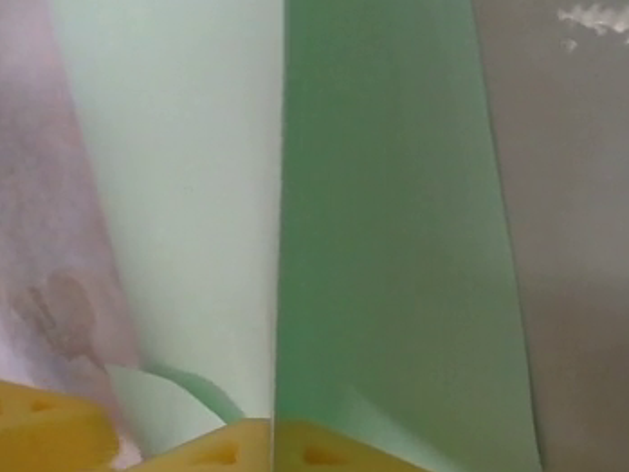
The distance between the lens and the spot at (624, 274) is 7.2 centimetres.
The range from the camera to the spot at (583, 235) is 7.3 centimetres.
Measured from the camera, the spot at (595, 137) is 6.9 centimetres away.
